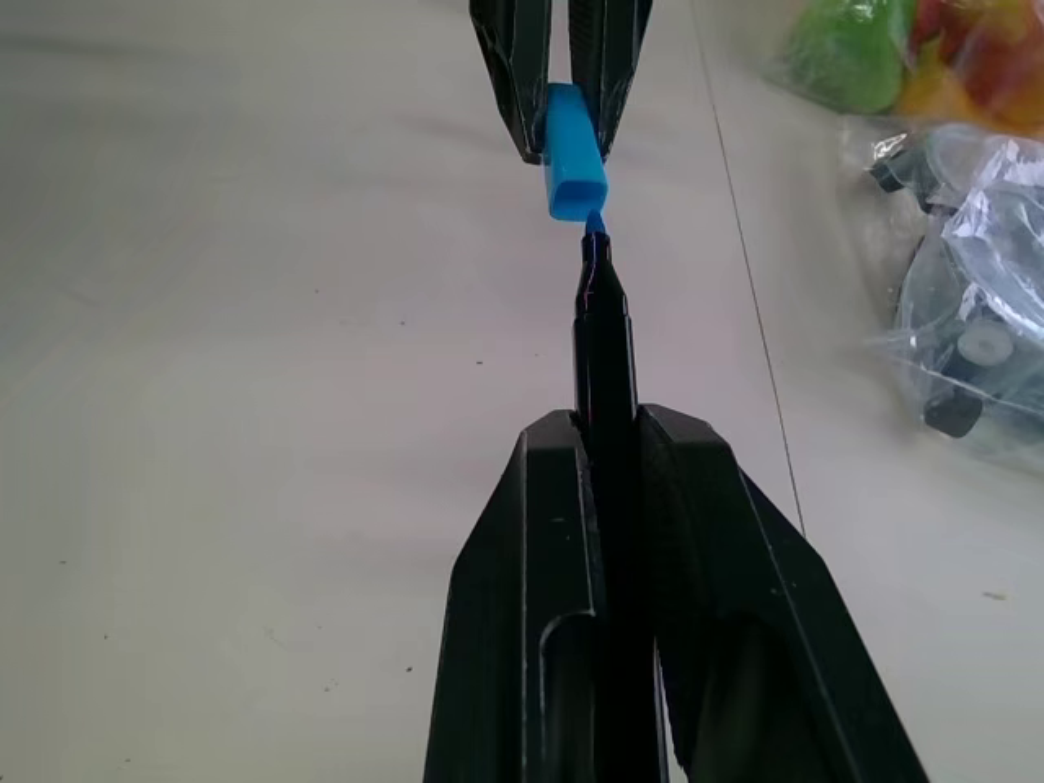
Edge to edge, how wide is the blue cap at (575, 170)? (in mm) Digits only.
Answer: 10
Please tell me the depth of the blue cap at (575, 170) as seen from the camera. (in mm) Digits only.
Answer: 117
